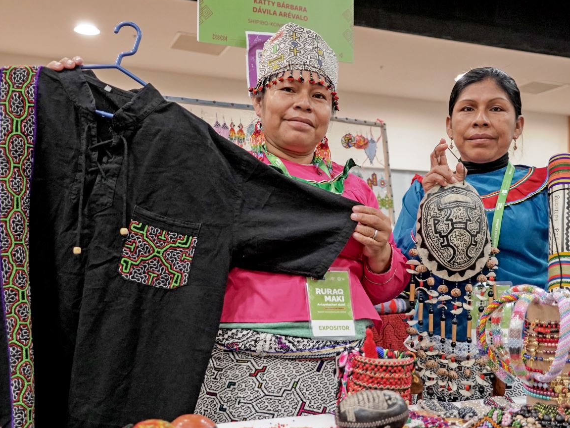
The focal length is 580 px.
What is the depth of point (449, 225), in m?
1.64
